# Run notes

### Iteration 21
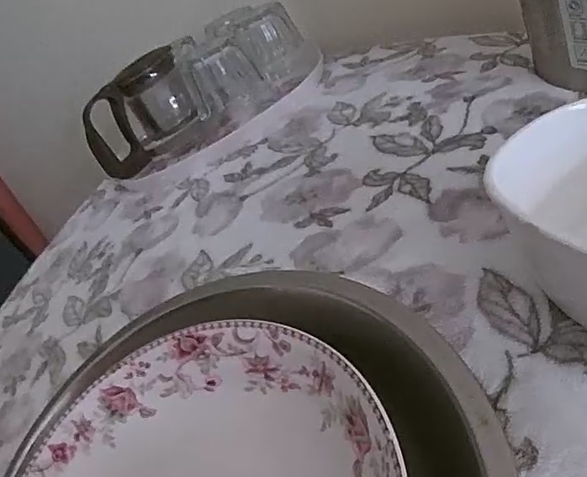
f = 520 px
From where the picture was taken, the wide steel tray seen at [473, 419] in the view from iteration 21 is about 5 inches away.

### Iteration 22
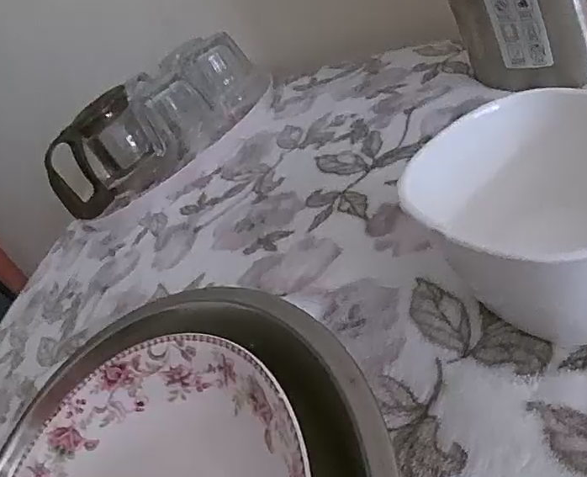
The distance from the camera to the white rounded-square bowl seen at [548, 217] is 9 inches.

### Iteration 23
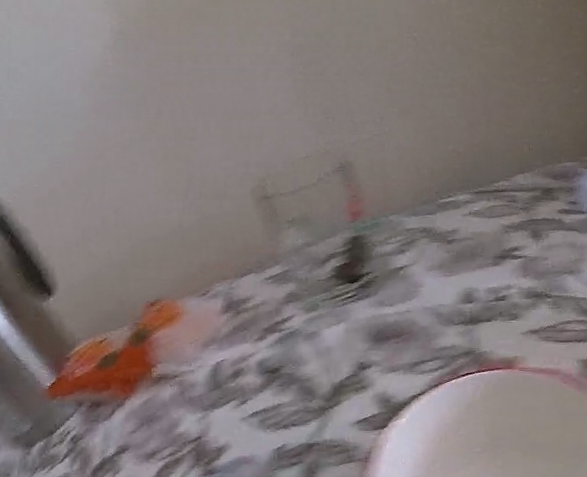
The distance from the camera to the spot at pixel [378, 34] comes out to 21 inches.
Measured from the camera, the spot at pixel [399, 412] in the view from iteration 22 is 8 inches away.
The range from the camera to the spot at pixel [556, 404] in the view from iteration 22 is 6 inches.
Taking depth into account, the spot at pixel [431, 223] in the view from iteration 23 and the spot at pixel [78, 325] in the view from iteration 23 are 17 inches apart.
